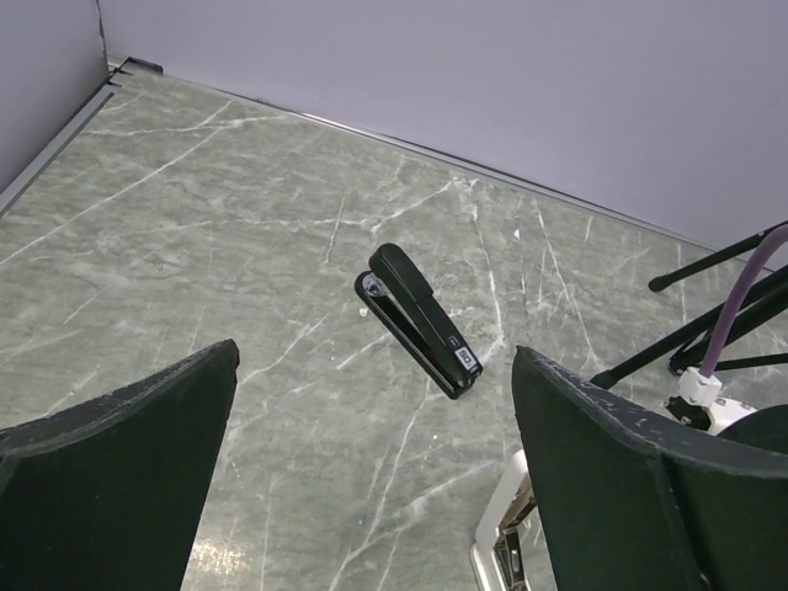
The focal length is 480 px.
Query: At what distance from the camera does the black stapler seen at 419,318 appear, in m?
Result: Its depth is about 0.433 metres.
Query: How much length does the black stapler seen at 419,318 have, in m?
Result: It measures roughly 0.145 metres.
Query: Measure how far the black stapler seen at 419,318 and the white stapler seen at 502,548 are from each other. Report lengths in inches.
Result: Roughly 7.6 inches.
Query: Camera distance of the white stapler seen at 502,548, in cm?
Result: Roughly 33.3 centimetres.
